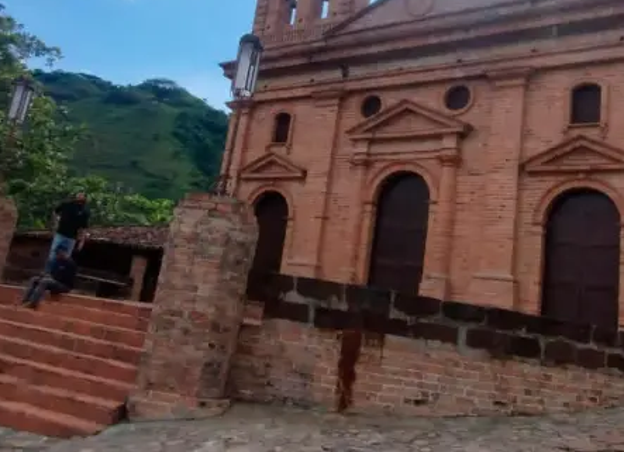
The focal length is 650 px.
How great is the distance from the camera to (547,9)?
13061mm

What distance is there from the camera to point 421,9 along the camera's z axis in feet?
49.9

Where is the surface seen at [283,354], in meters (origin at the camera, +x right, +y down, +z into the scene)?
(-0.30, 1.39, 7.34)

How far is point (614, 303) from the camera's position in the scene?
11.6 metres

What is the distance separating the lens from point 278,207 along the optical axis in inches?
650

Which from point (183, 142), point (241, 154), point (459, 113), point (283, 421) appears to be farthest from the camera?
point (183, 142)

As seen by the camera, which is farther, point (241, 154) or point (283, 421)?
point (241, 154)

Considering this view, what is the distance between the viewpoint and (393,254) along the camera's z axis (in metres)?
14.4

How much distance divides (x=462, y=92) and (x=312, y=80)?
13.8 feet

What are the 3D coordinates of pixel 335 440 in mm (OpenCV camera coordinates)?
(224, 1904, 6056)

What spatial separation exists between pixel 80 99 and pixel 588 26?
208 ft

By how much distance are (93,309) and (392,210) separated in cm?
756

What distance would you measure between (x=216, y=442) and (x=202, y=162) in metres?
55.0

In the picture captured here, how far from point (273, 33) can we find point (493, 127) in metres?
7.56

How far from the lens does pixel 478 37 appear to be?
14.0 meters

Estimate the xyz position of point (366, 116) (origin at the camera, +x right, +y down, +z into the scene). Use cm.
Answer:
(135, -270, 1560)

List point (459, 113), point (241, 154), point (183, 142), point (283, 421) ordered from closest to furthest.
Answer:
1. point (283, 421)
2. point (459, 113)
3. point (241, 154)
4. point (183, 142)

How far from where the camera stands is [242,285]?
23.6 feet

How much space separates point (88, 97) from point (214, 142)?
16533 millimetres

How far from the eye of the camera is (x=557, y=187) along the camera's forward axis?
40.8 ft

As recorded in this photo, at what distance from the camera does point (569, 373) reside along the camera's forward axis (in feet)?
25.1

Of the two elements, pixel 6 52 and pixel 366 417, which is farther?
pixel 6 52

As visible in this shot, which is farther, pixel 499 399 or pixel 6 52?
pixel 6 52
